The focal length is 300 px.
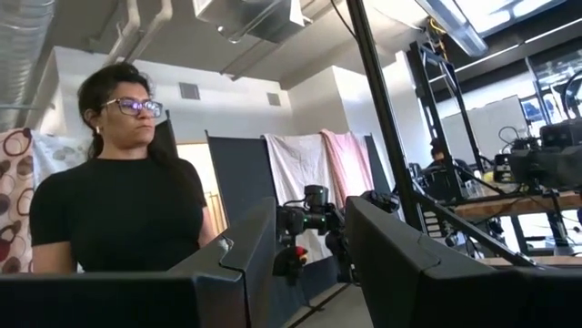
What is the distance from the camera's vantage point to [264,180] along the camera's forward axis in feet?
10.663

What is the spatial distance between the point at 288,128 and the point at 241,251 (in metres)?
4.991

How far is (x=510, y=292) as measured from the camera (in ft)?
0.131

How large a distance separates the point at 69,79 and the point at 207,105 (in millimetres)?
1632

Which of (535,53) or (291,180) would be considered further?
(535,53)

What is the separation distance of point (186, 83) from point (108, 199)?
383.9 cm

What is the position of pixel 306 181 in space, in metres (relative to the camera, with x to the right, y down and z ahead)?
(0.195, 0.234, 3.672)

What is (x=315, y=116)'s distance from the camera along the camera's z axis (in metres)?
4.875

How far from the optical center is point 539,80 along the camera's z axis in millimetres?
4204

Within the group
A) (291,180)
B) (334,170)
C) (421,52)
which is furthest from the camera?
(334,170)

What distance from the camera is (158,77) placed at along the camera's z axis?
3.988 m

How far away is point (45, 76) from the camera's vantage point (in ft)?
11.208

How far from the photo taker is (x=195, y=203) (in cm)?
83.2

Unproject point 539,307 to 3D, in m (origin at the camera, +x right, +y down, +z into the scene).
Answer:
(0.031, 0.018, 0.036)

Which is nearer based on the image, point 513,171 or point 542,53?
point 513,171

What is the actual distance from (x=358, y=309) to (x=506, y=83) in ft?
13.167

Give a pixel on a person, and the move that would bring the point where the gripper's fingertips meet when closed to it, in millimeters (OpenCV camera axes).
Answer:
(118, 219), offset (-421, 116, 596)

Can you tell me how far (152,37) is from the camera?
9.203 feet
